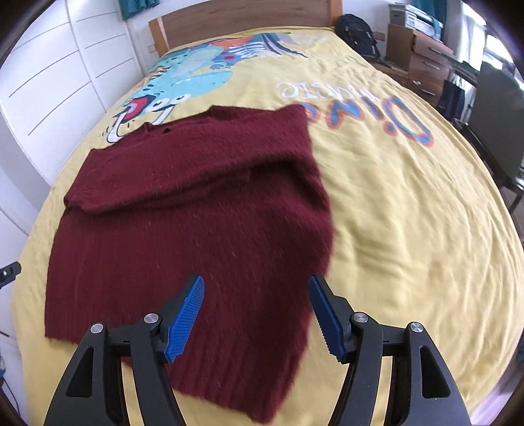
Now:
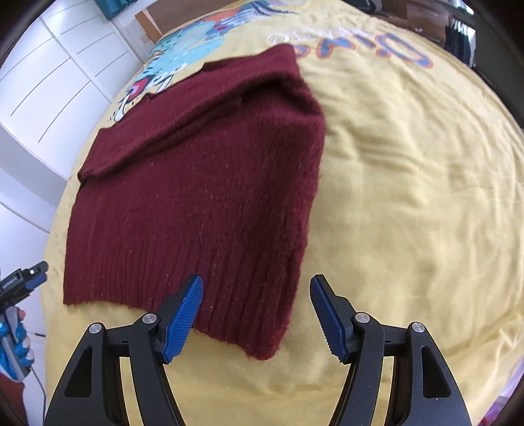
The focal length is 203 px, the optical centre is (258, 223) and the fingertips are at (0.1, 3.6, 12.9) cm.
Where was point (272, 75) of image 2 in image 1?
[288, 155]
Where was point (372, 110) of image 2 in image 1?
[375, 208]
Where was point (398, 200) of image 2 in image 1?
[383, 303]
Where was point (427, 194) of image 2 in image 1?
[408, 296]
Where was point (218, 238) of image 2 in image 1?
[226, 328]
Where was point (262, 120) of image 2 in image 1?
[273, 209]
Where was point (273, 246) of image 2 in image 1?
[279, 344]
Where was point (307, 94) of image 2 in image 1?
[319, 185]
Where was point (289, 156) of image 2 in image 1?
[298, 260]
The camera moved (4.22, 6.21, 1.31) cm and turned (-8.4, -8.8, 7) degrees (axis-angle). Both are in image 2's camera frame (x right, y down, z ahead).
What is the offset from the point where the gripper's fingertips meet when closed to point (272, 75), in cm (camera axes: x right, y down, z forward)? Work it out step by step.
Same point in image 1: (288, 155)
Lens distortion: significant, but it mostly cancels in the depth
Corrected for the turn = (288, 155) rotated by (8.4, 8.8, -7) degrees = (312, 111)
Disparity in x = 312 - 272 = 40 px
Pixels from centre = 312 - 258 = 54 px
Depth = (focal length · move right - pixels from centre · move ahead) / disparity = (203 · 4.22 - 54 · 1.31) / 40 = (856.66 - 70.74) / 40 = 785.92 / 40 = 19.6 cm
Right of the camera ≈ 1.7 cm
Down from the camera ≈ -17.9 cm
From the fingertips = (right, down, depth) - fingertips = (1.7, -17.9, 19.6) - (0.1, 3.6, 12.9) = (1.6, -21.5, 6.7) cm
Would closing now pinch that exact spot? no
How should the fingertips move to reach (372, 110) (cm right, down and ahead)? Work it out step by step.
Same point in image 1: (375, 208)
Lens distortion: too large to triangulate
Estimated depth ≈ 18.0 cm
Right of the camera ≈ 13.3 cm
Down from the camera ≈ -13.1 cm
From the fingertips = (right, down, depth) - fingertips = (13.3, -13.1, 18.0) - (0.1, 3.6, 12.9) = (13.2, -16.7, 5.1) cm
Would closing now pinch that exact spot? no
